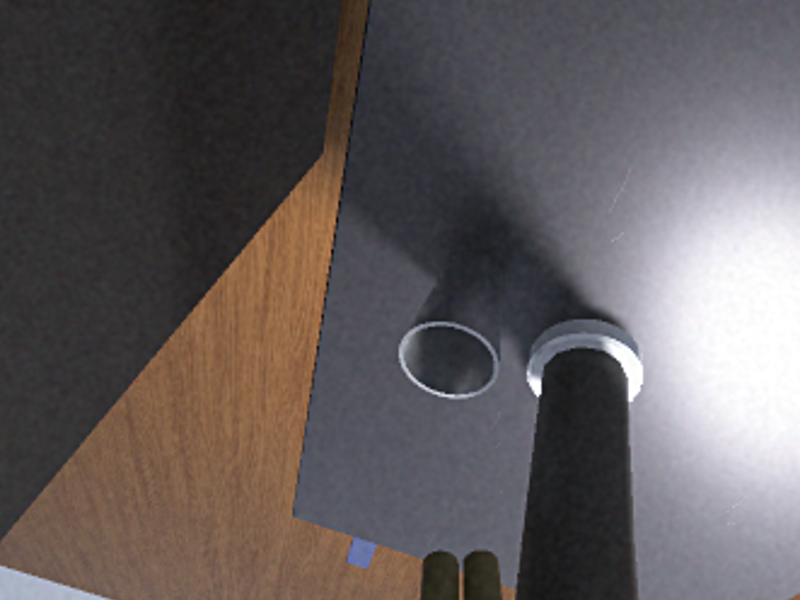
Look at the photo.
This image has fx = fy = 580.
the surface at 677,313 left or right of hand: Right.
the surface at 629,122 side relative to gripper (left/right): Right.
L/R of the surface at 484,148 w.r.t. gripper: Right.
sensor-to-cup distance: 42.1 cm.
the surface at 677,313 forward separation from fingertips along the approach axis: 31.5 cm.
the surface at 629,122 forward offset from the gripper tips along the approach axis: 28.2 cm.
